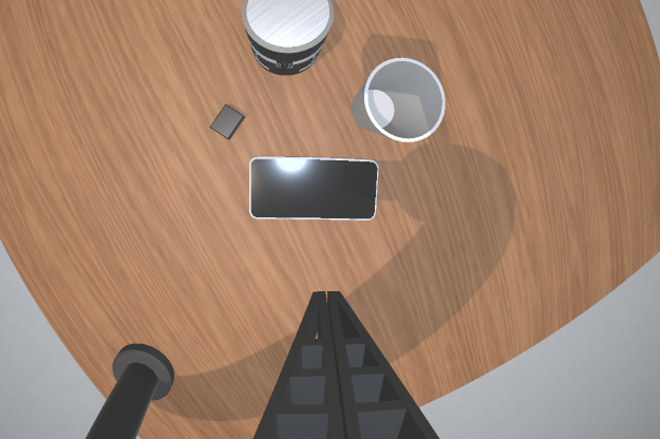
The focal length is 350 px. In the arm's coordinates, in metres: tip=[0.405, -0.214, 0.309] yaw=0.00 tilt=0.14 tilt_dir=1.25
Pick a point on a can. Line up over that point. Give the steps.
Can: pixel (286, 32)
Where the gripper would land: (295, 195)
Gap right in the image: about -0.009 m
Gap up in the image: about 0.149 m
Image right, in the arm's axes = (cos(yaw), sin(yaw)) = (cos(0.00), sin(0.00)) = (1.000, 0.000)
Image up, in the arm's axes = (-sin(yaw), cos(yaw)) = (0.000, 1.000)
Move = gap right * image right + gap up * image up = -0.009 * (1.000, 0.000) + 0.149 * (0.000, 1.000) = (-0.009, 0.149) m
Goal = tip + move = (0.405, -0.214) + (-0.009, 0.149) = (0.396, -0.065) m
Distance to move = sqrt((-0.009)^2 + 0.149^2) = 0.149 m
Lined up to begin with (within 0.02 m)? 0.149 >= 0.02, so no
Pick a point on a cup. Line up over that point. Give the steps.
Cup: pixel (400, 100)
Where the gripper would land: (295, 195)
Gap right in the image: about 0.112 m
Gap up in the image: about 0.105 m
Image right, in the arm's axes = (cos(yaw), sin(yaw)) = (cos(0.00), sin(0.00)) = (1.000, 0.000)
Image up, in the arm's axes = (-sin(yaw), cos(yaw)) = (0.000, 1.000)
Move = gap right * image right + gap up * image up = 0.112 * (1.000, 0.000) + 0.105 * (0.000, 1.000) = (0.112, 0.105) m
Goal = tip + move = (0.405, -0.214) + (0.112, 0.105) = (0.517, -0.109) m
Distance to move = sqrt(0.112^2 + 0.105^2) = 0.154 m
Lined up to begin with (within 0.02 m)? 0.154 >= 0.02, so no
